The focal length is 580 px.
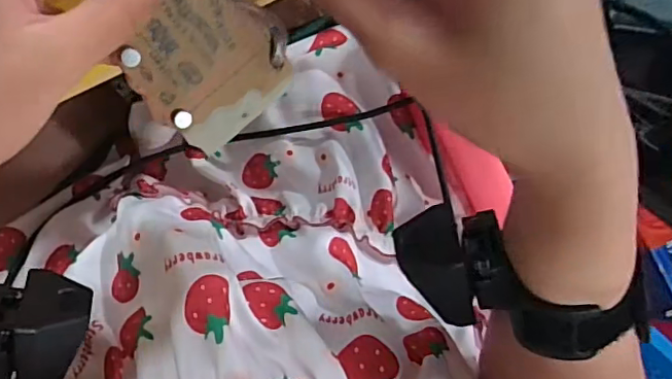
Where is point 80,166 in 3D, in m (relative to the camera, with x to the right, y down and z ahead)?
(-0.197, -0.018, 0.429)

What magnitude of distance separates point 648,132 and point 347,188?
215mm

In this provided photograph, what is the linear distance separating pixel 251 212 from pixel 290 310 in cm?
12.0

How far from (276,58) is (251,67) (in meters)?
0.011

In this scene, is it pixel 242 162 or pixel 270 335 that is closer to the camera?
pixel 270 335

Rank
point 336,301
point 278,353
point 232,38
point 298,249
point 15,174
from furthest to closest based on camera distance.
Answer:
point 15,174 → point 298,249 → point 336,301 → point 278,353 → point 232,38

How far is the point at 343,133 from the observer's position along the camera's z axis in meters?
0.424

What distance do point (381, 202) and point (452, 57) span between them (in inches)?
9.83

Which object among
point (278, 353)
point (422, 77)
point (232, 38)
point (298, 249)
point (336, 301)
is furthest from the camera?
point (298, 249)

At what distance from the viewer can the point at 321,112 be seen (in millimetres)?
423

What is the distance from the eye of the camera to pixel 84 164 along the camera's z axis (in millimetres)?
430

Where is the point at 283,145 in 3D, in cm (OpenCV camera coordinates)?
(-3.9, -3.1, 41.6)

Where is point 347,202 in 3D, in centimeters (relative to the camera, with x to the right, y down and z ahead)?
(0.6, 0.9, 40.2)

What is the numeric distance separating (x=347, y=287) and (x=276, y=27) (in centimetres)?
16.1

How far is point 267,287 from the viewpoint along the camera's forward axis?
304 millimetres

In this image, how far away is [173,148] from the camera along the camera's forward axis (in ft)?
1.413

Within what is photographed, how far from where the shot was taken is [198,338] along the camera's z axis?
26.6 centimetres

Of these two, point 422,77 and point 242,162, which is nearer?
point 422,77

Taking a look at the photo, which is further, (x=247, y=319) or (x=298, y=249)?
(x=298, y=249)

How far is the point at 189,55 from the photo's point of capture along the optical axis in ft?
0.701

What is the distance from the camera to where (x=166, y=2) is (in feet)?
0.664

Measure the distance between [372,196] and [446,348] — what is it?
13.1cm

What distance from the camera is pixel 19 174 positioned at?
1.343 feet
